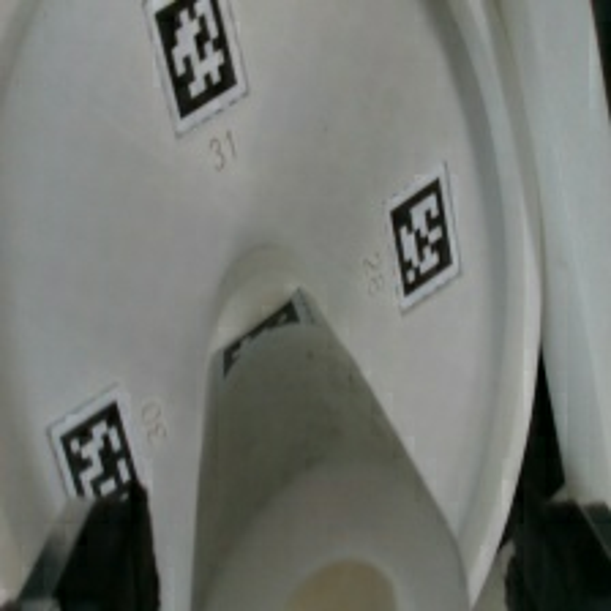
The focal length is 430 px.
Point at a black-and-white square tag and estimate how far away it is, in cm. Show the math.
Pixel: (195, 42)
Edge pixels: (161, 67), (239, 52)
Size in the image = √((239 - 161)² + (67 - 52)²) = 79 px
Physical size ≈ 2.5 cm
Distance from the camera = focal length × physical size / size in the image = 430 × 2.5 / 79 = 13.6 cm
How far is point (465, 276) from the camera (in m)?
0.168
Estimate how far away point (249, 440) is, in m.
0.071
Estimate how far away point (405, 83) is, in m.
0.154
